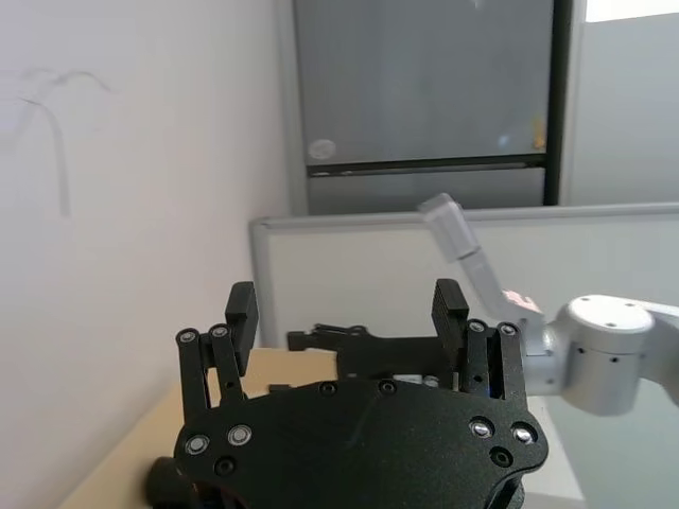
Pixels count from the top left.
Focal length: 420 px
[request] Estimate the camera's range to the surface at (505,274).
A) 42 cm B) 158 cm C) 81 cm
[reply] C
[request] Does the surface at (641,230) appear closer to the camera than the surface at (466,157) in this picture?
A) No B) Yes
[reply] B
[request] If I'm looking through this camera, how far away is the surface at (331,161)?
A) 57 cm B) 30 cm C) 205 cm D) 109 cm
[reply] D
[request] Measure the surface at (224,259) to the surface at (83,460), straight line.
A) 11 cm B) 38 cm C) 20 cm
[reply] B
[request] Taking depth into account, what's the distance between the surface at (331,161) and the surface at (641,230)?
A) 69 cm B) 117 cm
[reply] A
